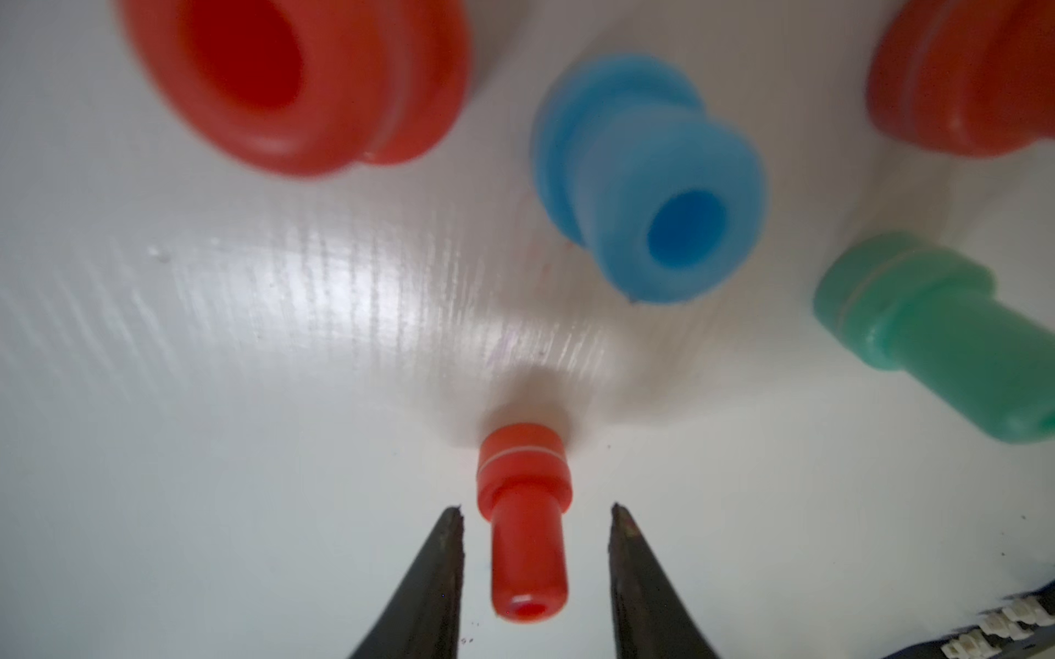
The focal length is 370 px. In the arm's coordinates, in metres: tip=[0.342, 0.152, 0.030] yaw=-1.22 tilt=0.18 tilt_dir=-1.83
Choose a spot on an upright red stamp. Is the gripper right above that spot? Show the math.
Upright red stamp: pixel (523, 468)
Where the gripper would land: (538, 533)
Gap right in the image ≈ -0.002 m
Gap up in the image ≈ 0.014 m
Image right, in the arm's axes = (cos(yaw), sin(yaw)) = (cos(-1.22), sin(-1.22)) = (0.344, -0.939)
Image up, in the arm's axes = (-sin(yaw), cos(yaw)) = (0.939, 0.344)
Move = gap right * image right + gap up * image up = -0.002 * (0.344, -0.939) + 0.014 * (0.939, 0.344) = (0.012, 0.007) m
Goal = tip + move = (0.342, 0.152) + (0.012, 0.007) = (0.354, 0.159) m
Length of the move = sqrt(0.012^2 + 0.007^2) = 0.014 m
Lined up (within 0.02 m)? 0.014 < 0.02, so yes
